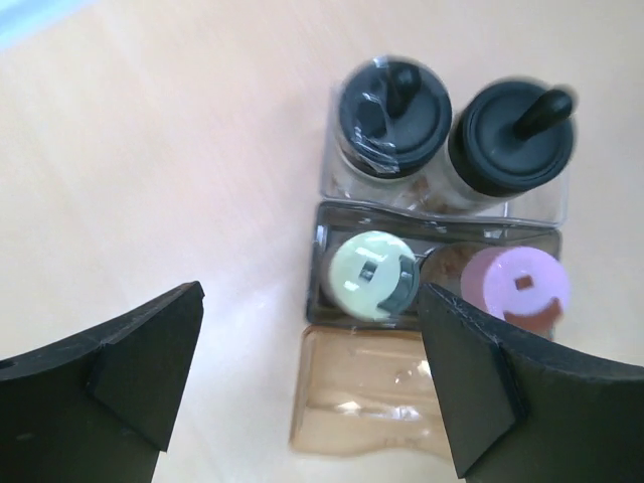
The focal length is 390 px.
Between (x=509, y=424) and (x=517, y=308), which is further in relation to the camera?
(x=517, y=308)

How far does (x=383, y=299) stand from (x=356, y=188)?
3.28 inches

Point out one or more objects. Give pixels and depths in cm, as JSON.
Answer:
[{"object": "yellow-green-capped bottle", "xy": [370, 274], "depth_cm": 21.6}, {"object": "pink-capped bottle", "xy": [513, 284], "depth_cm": 21.5}]

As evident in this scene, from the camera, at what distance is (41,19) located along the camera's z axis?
34.3 centimetres

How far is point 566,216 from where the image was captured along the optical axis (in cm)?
32.7

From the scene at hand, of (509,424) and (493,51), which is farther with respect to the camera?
(493,51)

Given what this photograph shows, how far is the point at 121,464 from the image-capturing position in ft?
0.30

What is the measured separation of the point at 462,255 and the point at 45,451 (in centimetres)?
24.5

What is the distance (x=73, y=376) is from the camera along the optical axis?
7.6 cm

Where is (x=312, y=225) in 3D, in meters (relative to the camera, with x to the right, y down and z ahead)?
(-0.010, -0.018, 0.328)

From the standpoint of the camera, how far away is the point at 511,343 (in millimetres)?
86

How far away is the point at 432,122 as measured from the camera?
0.22m

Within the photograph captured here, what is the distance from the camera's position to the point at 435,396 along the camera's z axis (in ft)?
1.04

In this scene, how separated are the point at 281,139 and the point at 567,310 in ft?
0.91

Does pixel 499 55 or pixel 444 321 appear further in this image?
pixel 499 55

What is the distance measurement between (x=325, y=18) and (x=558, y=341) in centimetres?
33.7

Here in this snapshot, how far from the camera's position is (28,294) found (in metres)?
0.32

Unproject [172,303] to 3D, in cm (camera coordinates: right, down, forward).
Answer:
(-4.8, 1.8, 12.3)
